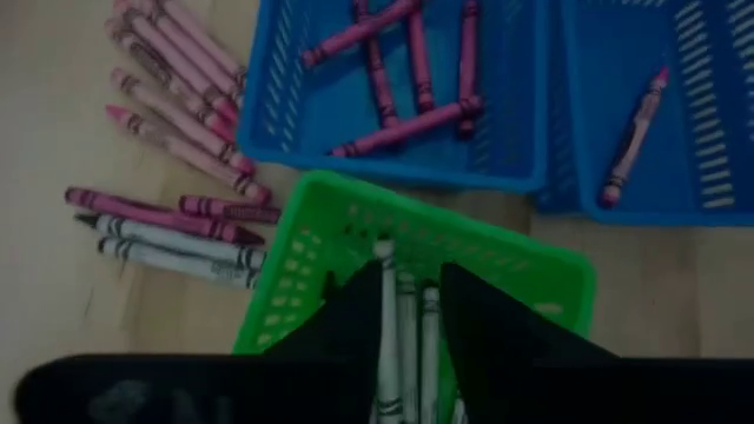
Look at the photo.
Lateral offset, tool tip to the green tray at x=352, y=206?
Left by 2cm
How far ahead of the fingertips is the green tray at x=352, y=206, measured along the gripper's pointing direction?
4cm
